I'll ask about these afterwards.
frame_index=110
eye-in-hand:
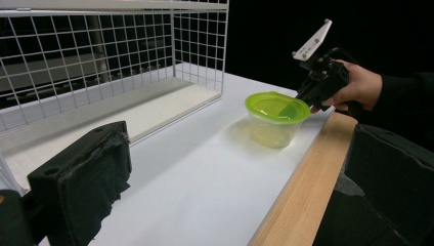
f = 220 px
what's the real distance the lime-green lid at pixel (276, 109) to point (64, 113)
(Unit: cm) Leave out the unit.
37.5
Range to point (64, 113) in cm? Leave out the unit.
39.0
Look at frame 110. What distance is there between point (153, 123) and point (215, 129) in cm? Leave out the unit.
11.0
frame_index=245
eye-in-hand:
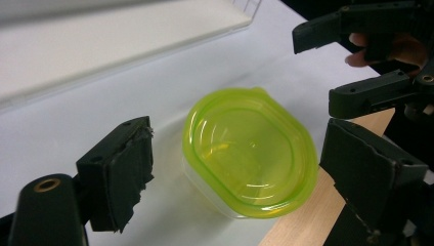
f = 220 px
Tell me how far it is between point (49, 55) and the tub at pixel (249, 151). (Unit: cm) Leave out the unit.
21.0
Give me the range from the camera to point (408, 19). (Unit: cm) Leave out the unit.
16.3
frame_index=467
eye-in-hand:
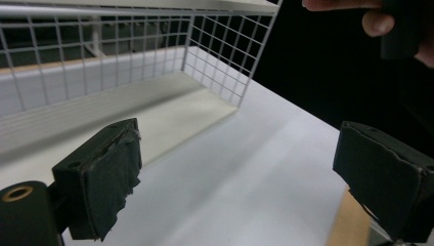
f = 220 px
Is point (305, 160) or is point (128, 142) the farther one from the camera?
point (305, 160)
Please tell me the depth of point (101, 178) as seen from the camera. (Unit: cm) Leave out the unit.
6.5
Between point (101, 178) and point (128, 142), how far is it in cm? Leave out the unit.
1.8
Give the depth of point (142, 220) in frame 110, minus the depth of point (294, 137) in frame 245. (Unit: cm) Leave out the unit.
5.0
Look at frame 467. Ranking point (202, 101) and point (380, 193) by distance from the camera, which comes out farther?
point (202, 101)
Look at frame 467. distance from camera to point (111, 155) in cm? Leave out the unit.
7.0
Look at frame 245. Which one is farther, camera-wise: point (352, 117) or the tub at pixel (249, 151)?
tub at pixel (249, 151)
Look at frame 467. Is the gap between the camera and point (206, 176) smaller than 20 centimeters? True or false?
false
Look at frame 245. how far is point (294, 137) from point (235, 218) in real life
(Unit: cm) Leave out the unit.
8.5
